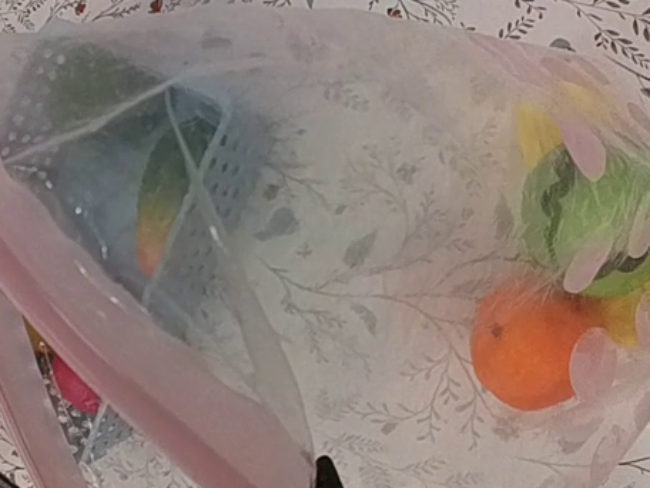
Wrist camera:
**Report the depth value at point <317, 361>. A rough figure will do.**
about 13 in

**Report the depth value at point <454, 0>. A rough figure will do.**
about 12 in

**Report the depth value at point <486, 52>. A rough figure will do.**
about 11 in

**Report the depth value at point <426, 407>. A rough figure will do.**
about 12 in

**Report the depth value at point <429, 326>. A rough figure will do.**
about 12 in

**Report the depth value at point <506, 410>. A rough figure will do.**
about 11 in

